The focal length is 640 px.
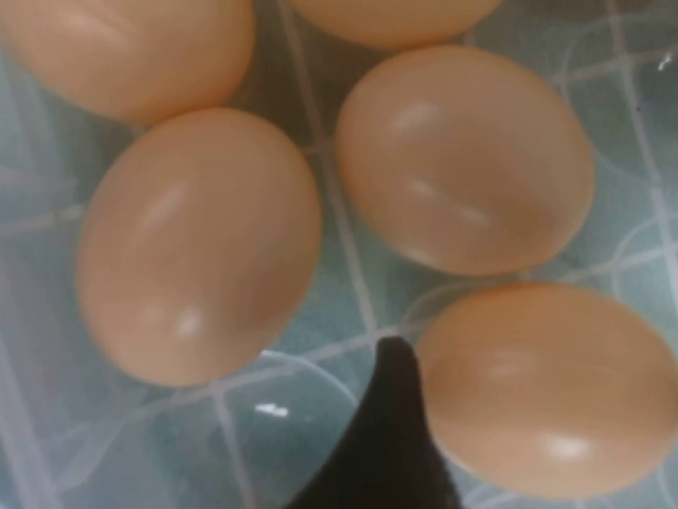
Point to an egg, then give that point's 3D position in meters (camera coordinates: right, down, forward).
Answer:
(552,387), at (0.040, 0.023, 0.117)

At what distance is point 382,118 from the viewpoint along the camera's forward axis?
11.8 cm

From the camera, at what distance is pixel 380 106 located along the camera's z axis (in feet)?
0.39

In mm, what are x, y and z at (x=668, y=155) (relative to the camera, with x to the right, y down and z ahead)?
(83, -26, 158)

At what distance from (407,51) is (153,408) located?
0.10 m

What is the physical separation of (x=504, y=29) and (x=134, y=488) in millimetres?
139

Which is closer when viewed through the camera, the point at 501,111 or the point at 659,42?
the point at 501,111

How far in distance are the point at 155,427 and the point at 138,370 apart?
42 millimetres

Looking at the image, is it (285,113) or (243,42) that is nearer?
(243,42)

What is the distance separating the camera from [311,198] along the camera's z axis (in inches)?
4.69

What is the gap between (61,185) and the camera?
0.14 meters

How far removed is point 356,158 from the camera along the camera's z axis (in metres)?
0.12

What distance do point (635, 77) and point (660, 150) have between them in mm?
19

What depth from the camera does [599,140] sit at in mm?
157

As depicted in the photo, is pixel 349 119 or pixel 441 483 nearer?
pixel 441 483

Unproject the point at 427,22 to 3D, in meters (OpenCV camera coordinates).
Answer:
(0.019, -0.047, 0.126)

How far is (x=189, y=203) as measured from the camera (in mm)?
108

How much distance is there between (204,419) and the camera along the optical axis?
15.1cm
